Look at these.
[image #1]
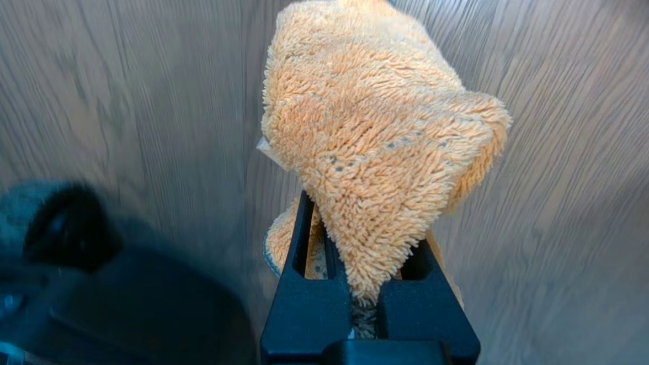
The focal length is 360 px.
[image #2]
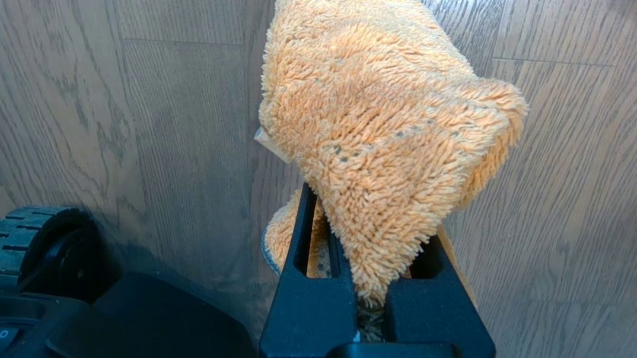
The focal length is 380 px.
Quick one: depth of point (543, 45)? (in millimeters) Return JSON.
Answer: {"estimate_mm": 370}
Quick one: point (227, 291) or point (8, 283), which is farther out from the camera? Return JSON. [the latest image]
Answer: {"estimate": "point (227, 291)"}
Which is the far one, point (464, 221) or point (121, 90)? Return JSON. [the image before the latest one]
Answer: {"estimate": "point (464, 221)"}
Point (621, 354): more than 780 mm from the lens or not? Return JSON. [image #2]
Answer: {"estimate": false}
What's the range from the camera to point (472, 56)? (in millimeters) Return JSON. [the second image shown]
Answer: {"estimate_mm": 377}
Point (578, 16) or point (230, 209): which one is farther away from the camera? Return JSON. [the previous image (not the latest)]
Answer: {"estimate": "point (230, 209)"}
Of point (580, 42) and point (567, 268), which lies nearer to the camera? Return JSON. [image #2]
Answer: {"estimate": "point (580, 42)"}
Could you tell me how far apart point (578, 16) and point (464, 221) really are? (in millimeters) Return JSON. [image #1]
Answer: {"estimate_mm": 247}
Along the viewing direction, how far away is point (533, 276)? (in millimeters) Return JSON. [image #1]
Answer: {"estimate_mm": 512}
